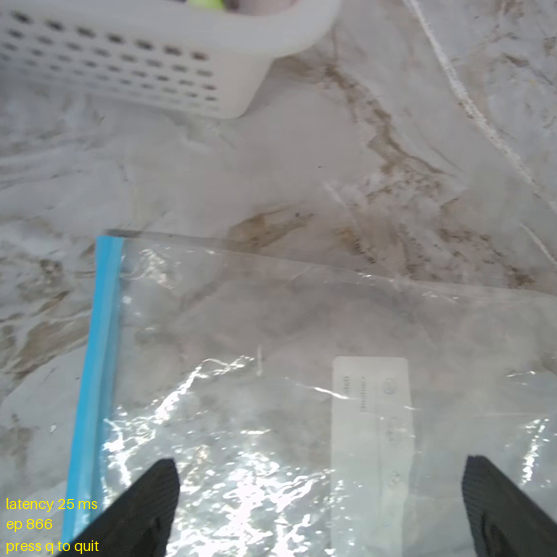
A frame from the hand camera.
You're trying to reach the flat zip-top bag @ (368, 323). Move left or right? right
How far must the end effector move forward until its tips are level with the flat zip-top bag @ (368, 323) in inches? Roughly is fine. around 5 inches
